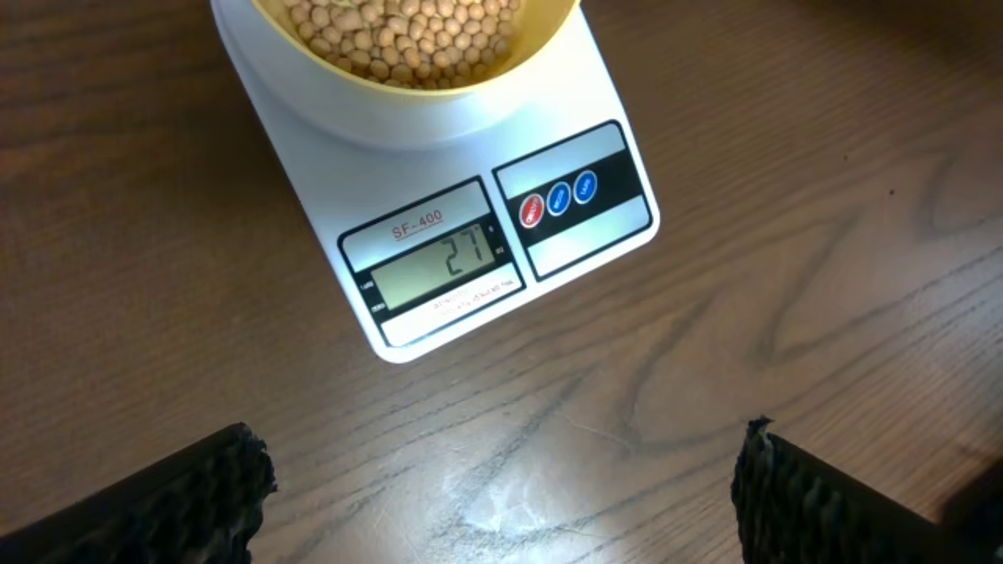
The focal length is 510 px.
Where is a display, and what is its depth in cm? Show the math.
Location: (458, 256)
Opposite edges: (380, 290), (486, 242)
Size in pixels = sqrt((486 - 380)^2 + (290 - 242)^2) = 116 px
Physical size ≈ 5.0 cm
Depth = focal length * physical size / size in pixels = 510 * 5.0 / 116 = 22.0 cm
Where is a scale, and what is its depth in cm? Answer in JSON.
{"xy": [464, 221], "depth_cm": 22.3}
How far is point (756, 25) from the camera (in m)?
0.286
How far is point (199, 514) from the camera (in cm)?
8.0
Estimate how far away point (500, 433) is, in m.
0.246
